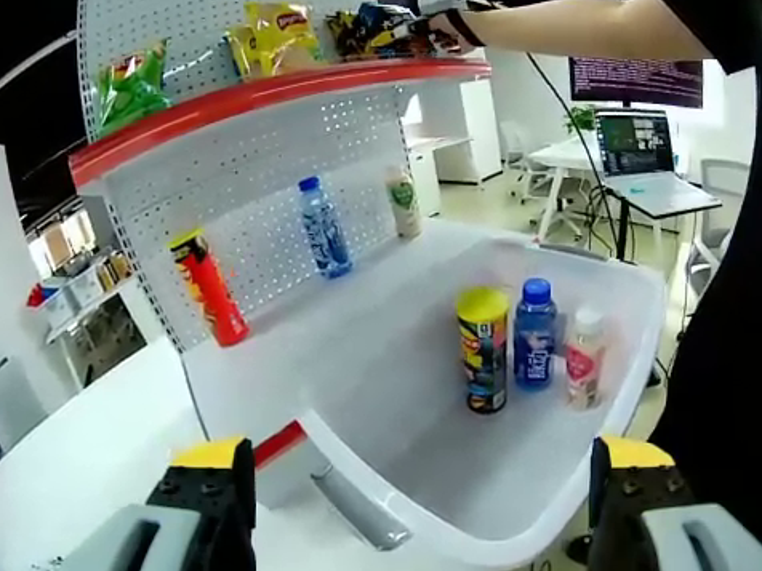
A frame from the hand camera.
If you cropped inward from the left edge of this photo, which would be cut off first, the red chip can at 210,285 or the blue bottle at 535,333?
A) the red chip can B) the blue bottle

A

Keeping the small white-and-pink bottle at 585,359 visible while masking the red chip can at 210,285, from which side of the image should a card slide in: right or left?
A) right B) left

B

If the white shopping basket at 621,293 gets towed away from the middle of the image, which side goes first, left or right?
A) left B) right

B

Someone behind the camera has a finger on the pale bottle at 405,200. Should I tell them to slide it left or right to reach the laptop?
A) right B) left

A

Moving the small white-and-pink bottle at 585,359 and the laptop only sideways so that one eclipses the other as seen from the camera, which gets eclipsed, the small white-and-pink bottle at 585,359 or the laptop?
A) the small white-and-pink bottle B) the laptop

B

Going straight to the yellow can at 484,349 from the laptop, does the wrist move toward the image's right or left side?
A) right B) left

B

